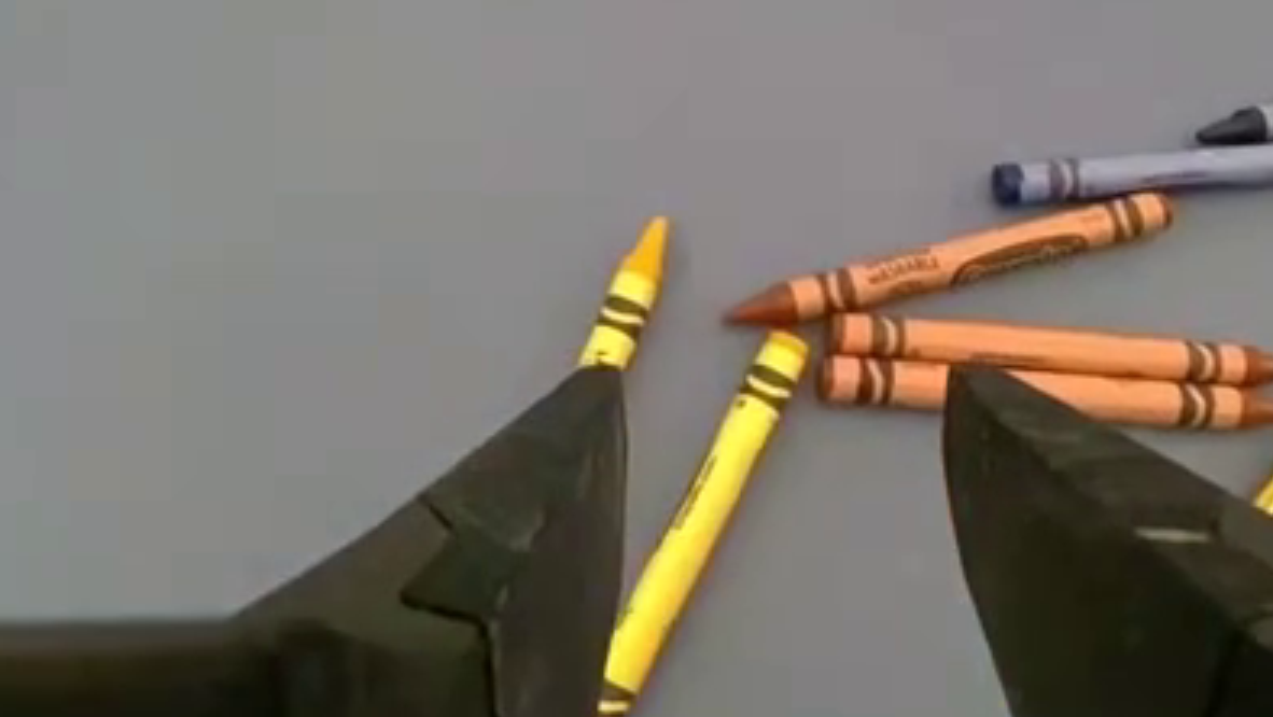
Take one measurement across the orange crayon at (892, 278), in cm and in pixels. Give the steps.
Physical size ≈ 9.2 cm
Endpoints: (728, 319), (1170, 209)
Size in pixels = √((1170 - 728)² + (319 - 209)²) = 455 px
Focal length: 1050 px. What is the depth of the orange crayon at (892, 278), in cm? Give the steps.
Distance from the camera = focal length · physical size / size in pixels = 1050 · 9.2 / 455 = 21.2 cm
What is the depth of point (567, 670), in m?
0.078
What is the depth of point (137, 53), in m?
0.219
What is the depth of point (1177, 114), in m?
0.223
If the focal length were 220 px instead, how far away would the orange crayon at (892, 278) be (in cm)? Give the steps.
Distance from the camera = focal length · physical size / size in pixels = 220 · 9.2 / 455 = 4.4 cm
